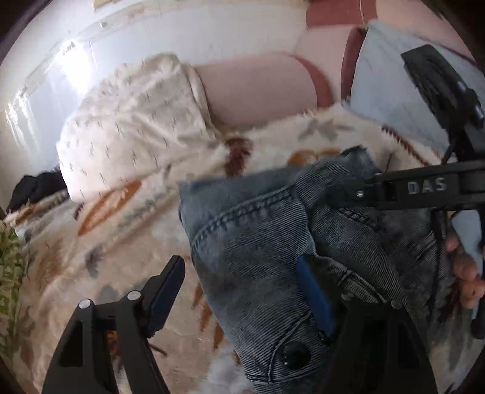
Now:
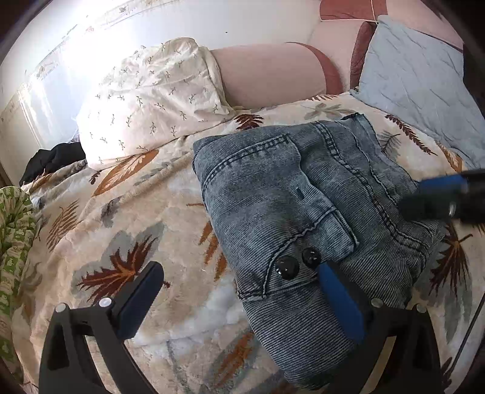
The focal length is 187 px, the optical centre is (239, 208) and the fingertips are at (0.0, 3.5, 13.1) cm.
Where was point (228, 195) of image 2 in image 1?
[224, 267]
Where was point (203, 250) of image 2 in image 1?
[197, 316]
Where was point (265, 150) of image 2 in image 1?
[267, 209]
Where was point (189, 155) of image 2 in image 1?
[174, 193]
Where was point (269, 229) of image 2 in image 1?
[272, 311]
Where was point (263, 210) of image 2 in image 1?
[266, 288]
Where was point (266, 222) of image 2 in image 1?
[269, 302]
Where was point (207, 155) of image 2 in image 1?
[195, 206]
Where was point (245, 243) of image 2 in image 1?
[246, 327]
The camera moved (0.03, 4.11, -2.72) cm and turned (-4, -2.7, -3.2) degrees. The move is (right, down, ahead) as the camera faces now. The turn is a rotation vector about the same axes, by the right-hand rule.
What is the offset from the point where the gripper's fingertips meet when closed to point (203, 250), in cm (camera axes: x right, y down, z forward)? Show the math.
Match in image 1: (197, 316)
Lens distortion: too large to triangulate
Depth by eye ~ 17.5 cm
Right of the camera ~ -3.5 cm
Down from the camera ~ 4.1 cm
From the fingertips = (right, down, depth) - fingertips = (-3.5, 4.1, 17.5) - (0.0, 3.5, 13.1) = (-3.5, 0.6, 4.4) cm
Between the fingers? no
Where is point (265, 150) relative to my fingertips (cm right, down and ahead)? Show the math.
Match in image 1: (267, 209)
Lens distortion: small
Without the rotation = (267, 209) rotated by (4, 2.7, 3.2) degrees = (276, 198)
Disparity in y = 198 - 150 = 48 px
Pixels from centre = 198 - 208 = -10 px
Depth = (focal length * move down - pixels from centre * move ahead) / disparity = (187 * 4.11 - (-10) * (-2.72)) / 48 = (768.57 - 27.2) / 48 = 741.37 / 48 = 15.4 cm
Right of the camera ~ 2.3 cm
Down from the camera ~ -5.0 cm
From the fingertips = (right, down, depth) - fingertips = (2.3, -5.0, 15.4) - (0.0, 3.5, 13.1) = (2.3, -8.5, 2.3) cm
Between the fingers? no
